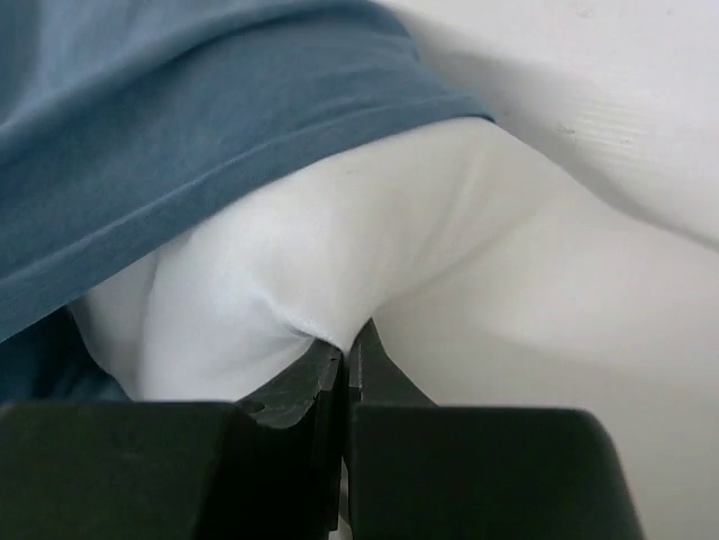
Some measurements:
**does the surface at (x=182, y=448) exceed 6 centimetres in distance from the camera
(yes/no)**
no

**please estimate depth for the surface at (x=698, y=172)
Roughly is fine.**
28 centimetres

**Tell me how much more distant the surface at (x=620, y=26) is than the surface at (x=500, y=512). Roughly is fine.**
27 centimetres

**From the camera, how far is the surface at (x=647, y=64)? Roughly is fine.**
29 centimetres

**Tell me the distance from the viewpoint to the surface at (x=631, y=170). Roughly is fine.**
30 centimetres

**Calculate the distance from the surface at (x=647, y=64) to the surface at (x=500, y=512). Roughly is fine.**
35 centimetres

